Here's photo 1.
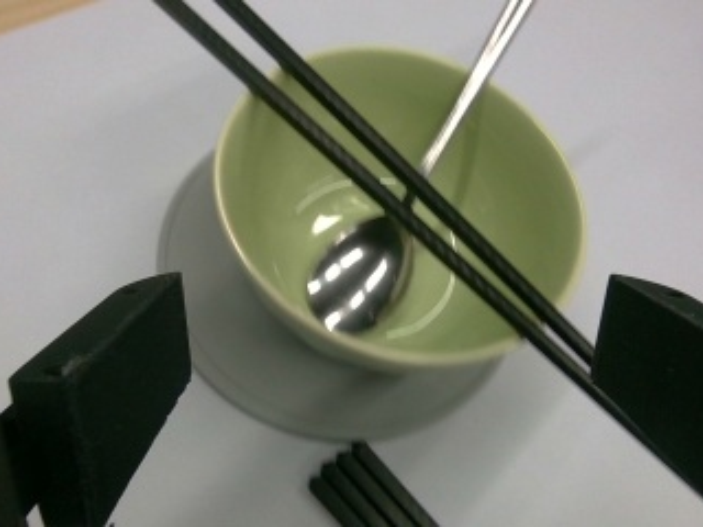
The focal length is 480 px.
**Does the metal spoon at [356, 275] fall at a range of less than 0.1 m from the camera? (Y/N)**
N

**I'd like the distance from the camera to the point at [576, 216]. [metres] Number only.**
0.160

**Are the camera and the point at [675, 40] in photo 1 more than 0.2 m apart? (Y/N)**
Y

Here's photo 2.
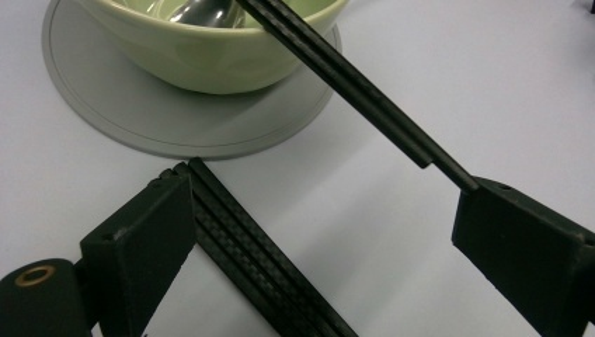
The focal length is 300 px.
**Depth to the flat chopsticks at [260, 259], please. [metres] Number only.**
0.131

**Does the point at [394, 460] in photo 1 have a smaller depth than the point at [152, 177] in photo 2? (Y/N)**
N

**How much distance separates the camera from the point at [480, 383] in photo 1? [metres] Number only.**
0.196

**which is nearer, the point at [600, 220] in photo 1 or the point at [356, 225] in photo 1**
point at [356, 225] in photo 1

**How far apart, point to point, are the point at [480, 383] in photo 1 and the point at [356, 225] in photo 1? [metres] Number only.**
0.082

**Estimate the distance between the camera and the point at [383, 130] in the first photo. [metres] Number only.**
0.201

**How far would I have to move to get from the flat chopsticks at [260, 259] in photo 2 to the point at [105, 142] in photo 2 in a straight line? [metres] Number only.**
0.091

